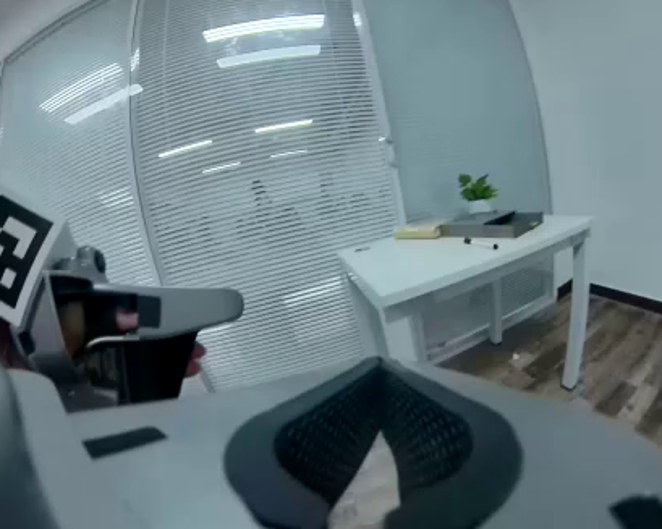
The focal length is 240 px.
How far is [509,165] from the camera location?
106.6 centimetres

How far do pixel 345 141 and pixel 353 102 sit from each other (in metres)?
0.184

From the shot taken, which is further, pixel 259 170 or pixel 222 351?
pixel 222 351

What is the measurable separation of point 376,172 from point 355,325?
0.711 m

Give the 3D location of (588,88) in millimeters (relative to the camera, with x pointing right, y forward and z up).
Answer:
(1371, 667, 992)

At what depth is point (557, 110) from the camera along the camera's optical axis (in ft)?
2.942

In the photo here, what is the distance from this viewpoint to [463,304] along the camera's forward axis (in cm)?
117.3

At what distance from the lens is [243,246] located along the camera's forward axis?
3.318 feet

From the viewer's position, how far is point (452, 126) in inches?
39.18

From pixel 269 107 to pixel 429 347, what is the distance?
4.499 feet

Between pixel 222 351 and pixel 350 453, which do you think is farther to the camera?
pixel 222 351

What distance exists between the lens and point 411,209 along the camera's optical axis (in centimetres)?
106.8

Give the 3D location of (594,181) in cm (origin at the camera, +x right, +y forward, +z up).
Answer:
(149.2, 84.0, 46.5)

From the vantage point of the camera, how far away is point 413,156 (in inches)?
39.91

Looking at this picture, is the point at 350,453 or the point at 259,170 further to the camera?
the point at 259,170

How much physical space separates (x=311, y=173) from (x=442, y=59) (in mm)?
919

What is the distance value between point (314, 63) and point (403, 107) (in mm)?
446

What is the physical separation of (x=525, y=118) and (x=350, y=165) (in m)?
1.153

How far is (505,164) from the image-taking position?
3.483 ft

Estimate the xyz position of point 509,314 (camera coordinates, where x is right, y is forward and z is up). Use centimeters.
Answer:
(108.5, 125.1, -34.1)

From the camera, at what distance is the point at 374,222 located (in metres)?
1.053
